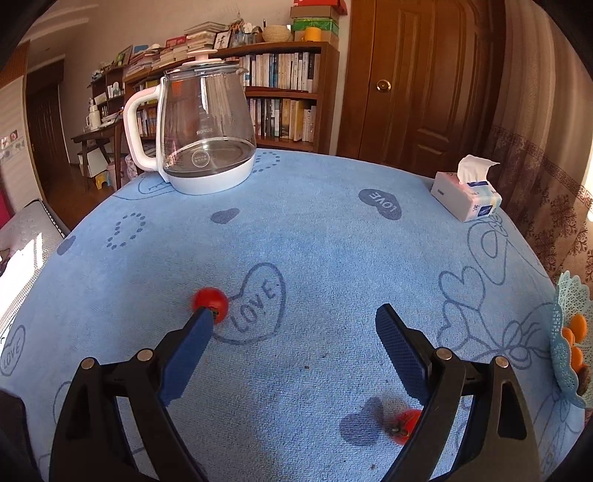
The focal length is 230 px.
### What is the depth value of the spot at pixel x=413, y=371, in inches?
about 2.6 inches

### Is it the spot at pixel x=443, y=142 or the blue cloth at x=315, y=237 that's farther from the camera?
the spot at pixel x=443, y=142

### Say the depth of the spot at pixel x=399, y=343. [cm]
about 8.2 centimetres

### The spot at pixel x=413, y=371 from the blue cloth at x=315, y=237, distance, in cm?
about 18.8 centimetres

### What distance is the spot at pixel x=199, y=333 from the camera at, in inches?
about 3.6 inches

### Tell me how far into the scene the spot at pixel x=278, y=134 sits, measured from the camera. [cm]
about 111.7 centimetres

